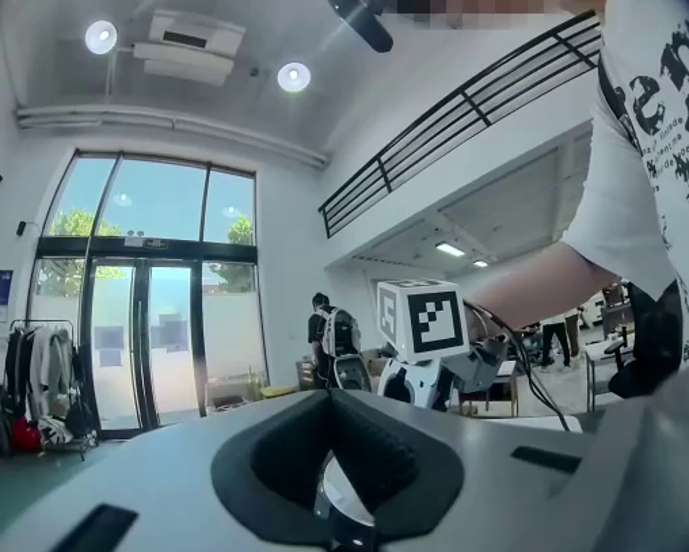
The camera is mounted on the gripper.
**In this picture, how far from the camera is the point at [229, 219], in centimetres? A rough figure will do.**
344

**depth of the point at [208, 377]
Report lengths in centimetres. A rough figure will do.**
242

**What's the distance from my viewpoint to the point at [368, 128], in centimetres? A rough figure will do.**
368

**What distance separates the point at [330, 124] from the camera, in centimetres? A rough figure will do.**
413

**What's the distance from my viewpoint to the point at [191, 322], in centimetres? A rough figure will do.**
252

**what is distance of the point at [152, 228] to the camera
Report lengths in centimetres. A rough figure will do.**
250

